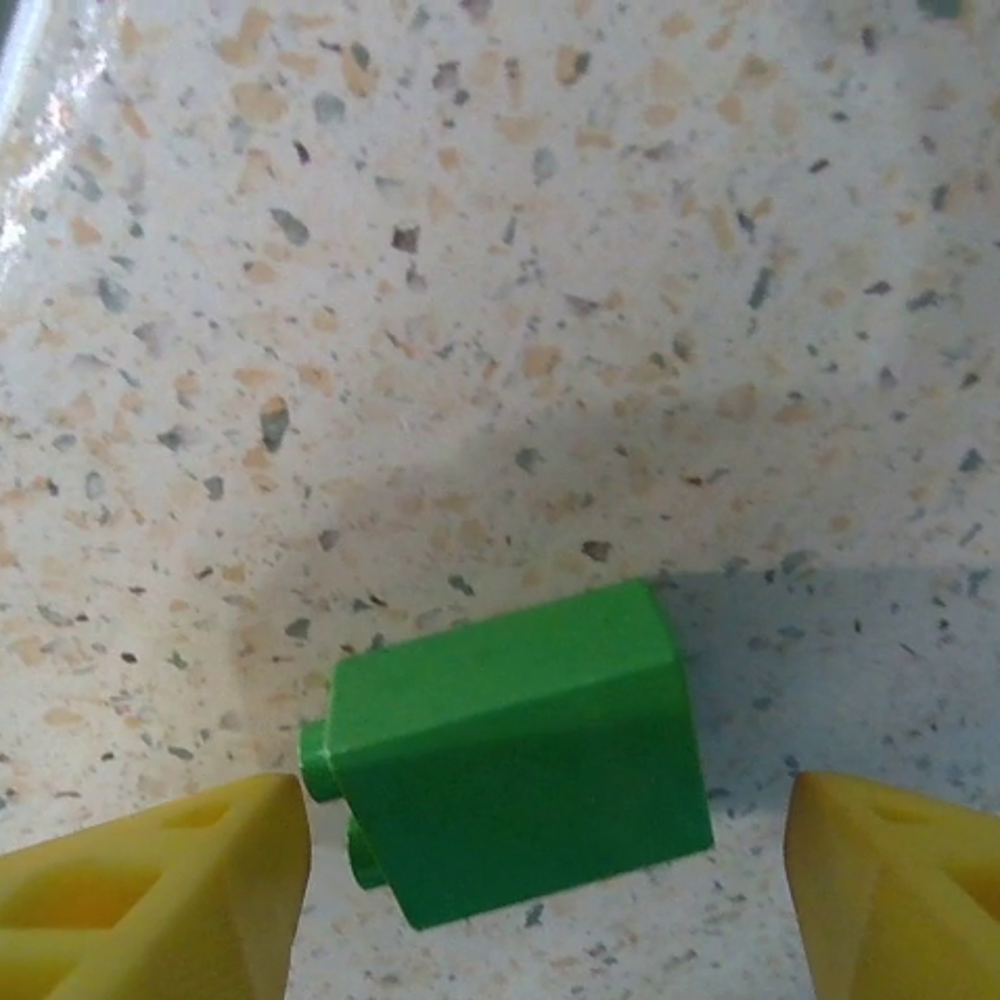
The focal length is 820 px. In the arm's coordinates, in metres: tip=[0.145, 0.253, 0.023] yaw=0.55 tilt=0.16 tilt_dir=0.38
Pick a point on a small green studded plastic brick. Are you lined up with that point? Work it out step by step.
Small green studded plastic brick: pixel (511, 754)
Going straight down, the gripper lands at: (546, 814)
Offset right in the picture ≈ -0.004 m
Offset up in the picture ≈ 0.011 m
Picture right, in the arm's axes = (cos(yaw), sin(yaw)) = (cos(0.55), sin(0.55)) = (0.853, 0.523)
Picture up, in the arm's axes = (-sin(yaw), cos(yaw)) = (-0.523, 0.853)
Move = offset right × picture right + offset up × picture up = -0.004 × (0.853, 0.523) + 0.011 × (-0.523, 0.853) = (-0.009, 0.007) m
Goal = tip + move = (0.145, 0.253) + (-0.009, 0.007) = (0.136, 0.260) m
Distance to move = √((-0.009)² + 0.007²) = 0.011 m
Lined up (within 0.02 m)? 0.011 < 0.02, so yes
